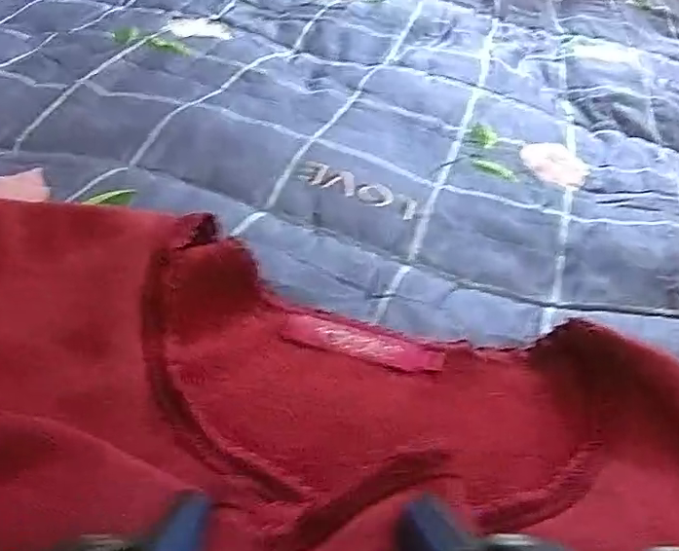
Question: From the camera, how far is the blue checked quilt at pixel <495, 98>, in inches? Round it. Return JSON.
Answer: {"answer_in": 19}

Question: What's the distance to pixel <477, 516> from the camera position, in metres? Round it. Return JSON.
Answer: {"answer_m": 0.20}

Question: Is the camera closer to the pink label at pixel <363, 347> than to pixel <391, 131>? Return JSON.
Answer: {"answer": true}

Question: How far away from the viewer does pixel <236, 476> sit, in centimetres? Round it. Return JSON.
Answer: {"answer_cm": 20}

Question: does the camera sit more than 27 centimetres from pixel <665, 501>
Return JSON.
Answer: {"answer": false}

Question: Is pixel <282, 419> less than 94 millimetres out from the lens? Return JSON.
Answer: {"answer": false}

